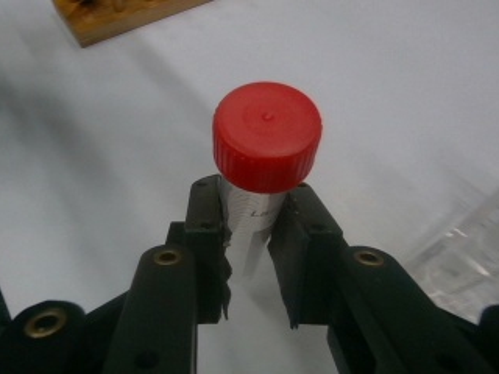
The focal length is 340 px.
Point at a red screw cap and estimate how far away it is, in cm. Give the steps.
Position in the image: (267, 120)
Edge pixels: (268, 83), (268, 192)
Span in the image = 192 - 83 = 109 px
Actual span ~ 1.9 cm
Distance = focal length * actual span / span in the image = 340 * 1.9 / 109 = 5.9 cm
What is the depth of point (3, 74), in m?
0.279
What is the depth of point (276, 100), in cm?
5.7
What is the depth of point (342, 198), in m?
0.220
